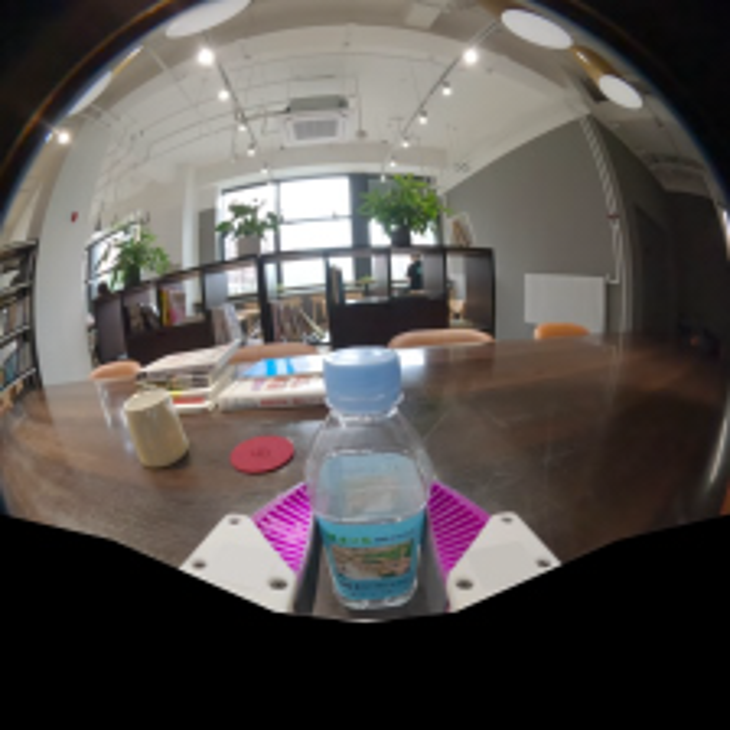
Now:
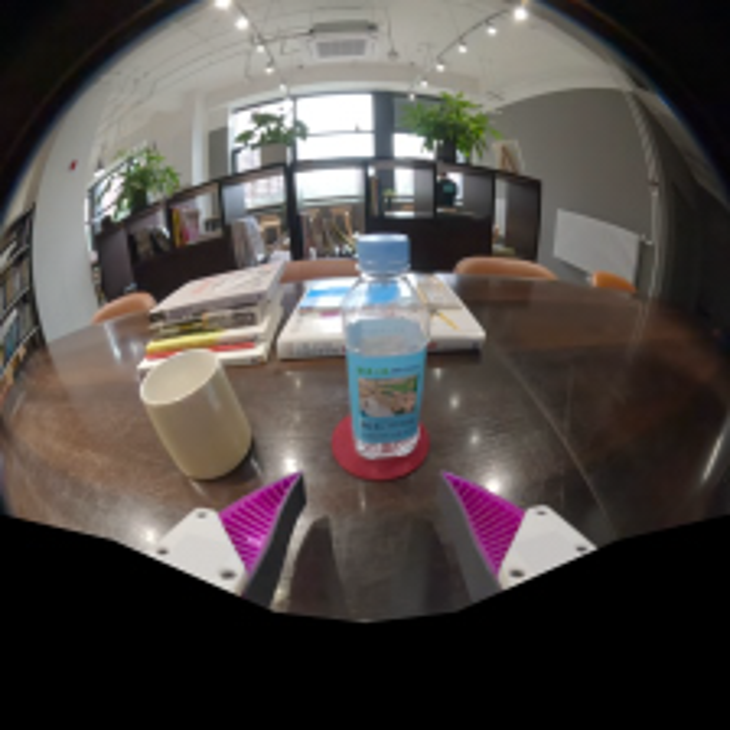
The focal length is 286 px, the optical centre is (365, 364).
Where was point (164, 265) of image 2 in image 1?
[153, 341]
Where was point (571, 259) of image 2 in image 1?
[542, 320]
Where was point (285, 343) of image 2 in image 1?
[223, 399]
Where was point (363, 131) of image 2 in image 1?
[340, 218]
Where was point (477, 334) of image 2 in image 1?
hidden
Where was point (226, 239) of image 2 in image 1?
[207, 323]
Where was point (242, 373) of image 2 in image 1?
[195, 420]
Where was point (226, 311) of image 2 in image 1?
[188, 375]
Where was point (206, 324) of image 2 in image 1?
[175, 384]
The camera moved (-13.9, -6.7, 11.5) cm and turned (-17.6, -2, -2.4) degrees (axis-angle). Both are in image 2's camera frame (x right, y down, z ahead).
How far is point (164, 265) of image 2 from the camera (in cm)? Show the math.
In image 1: (153, 341)
Lens distortion: too large to triangulate
Depth by eye ≈ 129.1 cm
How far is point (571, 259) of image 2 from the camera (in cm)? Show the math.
In image 1: (542, 320)
Lens distortion: too large to triangulate
Depth by eye ≈ 277.9 cm
